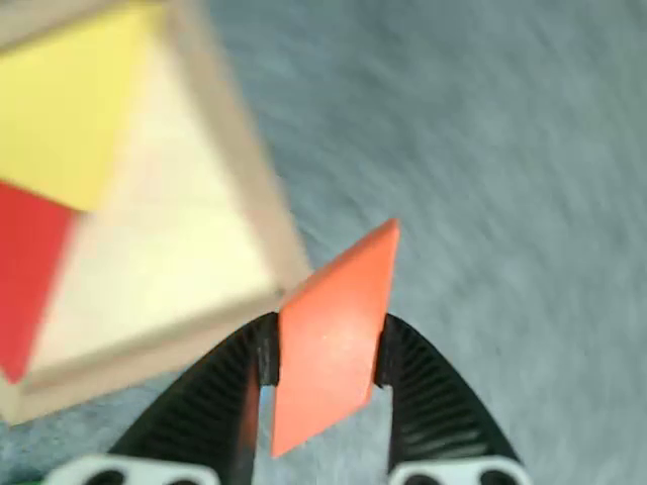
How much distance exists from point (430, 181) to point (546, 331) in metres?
0.09

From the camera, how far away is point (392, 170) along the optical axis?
0.17 m

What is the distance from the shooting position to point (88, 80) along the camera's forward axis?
135 mm

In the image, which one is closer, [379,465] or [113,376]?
[113,376]

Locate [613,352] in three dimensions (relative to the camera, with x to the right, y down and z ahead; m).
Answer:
(0.122, 0.048, 0.201)

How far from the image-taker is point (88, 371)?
0.17 metres

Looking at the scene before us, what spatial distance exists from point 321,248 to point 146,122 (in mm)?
72

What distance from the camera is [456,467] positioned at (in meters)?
0.08

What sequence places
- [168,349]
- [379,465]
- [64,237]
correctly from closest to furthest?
[64,237], [168,349], [379,465]

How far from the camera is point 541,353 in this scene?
7.71 inches

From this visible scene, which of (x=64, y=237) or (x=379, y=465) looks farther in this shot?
(x=379, y=465)

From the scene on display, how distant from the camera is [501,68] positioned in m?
0.16

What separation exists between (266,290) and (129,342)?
0.05 meters

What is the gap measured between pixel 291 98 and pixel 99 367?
119 mm

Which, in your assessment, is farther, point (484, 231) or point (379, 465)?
point (379, 465)

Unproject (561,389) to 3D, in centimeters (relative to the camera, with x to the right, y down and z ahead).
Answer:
(10.0, 6.5, 20.3)

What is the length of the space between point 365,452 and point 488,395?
0.06m

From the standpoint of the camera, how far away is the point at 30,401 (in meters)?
0.17

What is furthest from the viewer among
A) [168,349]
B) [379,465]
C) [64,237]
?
[379,465]

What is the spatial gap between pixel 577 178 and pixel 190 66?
14.6 cm

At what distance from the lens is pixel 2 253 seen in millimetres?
146

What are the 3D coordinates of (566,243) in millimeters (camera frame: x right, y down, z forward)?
(92, 0, 183)

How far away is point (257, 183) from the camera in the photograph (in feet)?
0.52
